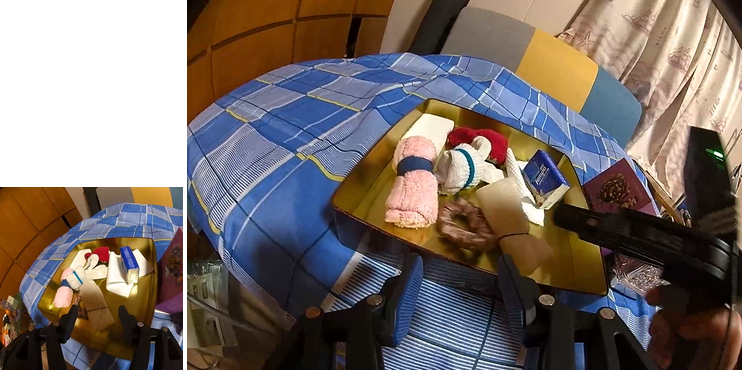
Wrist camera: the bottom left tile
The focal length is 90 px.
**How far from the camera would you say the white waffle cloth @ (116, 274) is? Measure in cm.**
approximately 21 centimetres

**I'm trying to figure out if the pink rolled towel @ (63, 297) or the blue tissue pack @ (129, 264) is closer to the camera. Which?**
the blue tissue pack

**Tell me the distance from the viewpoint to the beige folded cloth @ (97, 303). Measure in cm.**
approximately 18 centimetres

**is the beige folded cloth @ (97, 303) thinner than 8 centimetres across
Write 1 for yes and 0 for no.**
1

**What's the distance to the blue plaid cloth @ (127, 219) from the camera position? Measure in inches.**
approximately 16 inches

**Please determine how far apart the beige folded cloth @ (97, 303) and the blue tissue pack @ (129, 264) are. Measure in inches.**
approximately 4 inches

